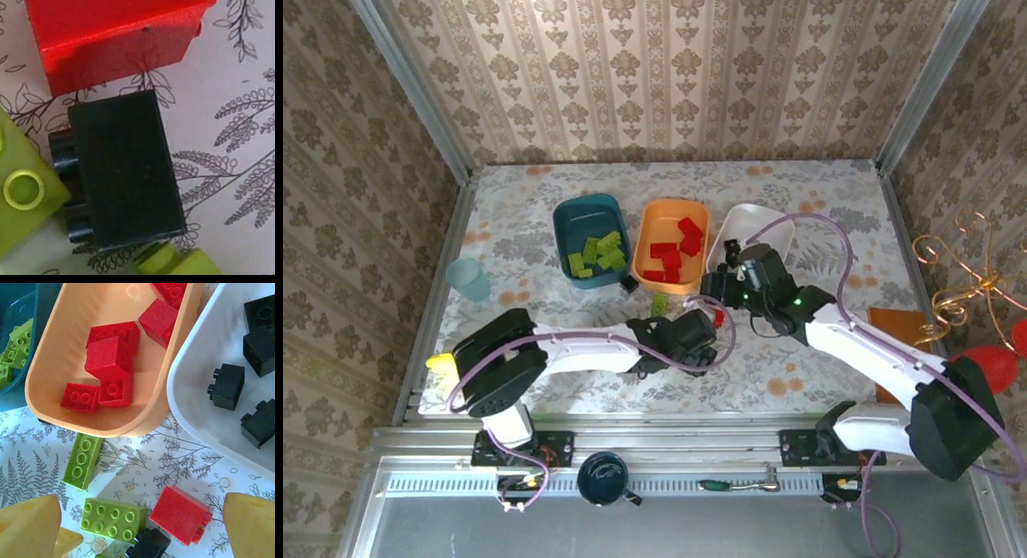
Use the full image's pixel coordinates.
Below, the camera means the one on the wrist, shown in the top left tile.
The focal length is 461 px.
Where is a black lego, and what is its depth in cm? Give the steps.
Location: (118, 172)
Endpoints: (100, 99), (129, 245)
Apparent size = √((129 − 100)² + (245 − 99)²) = 149 px
Actual size ≈ 3.1 cm
Depth = focal length × actual size ÷ apparent size = 461 × 3.1 ÷ 149 = 9.6 cm
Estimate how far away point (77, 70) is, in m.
0.114
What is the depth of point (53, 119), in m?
0.129
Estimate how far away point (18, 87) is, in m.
0.130
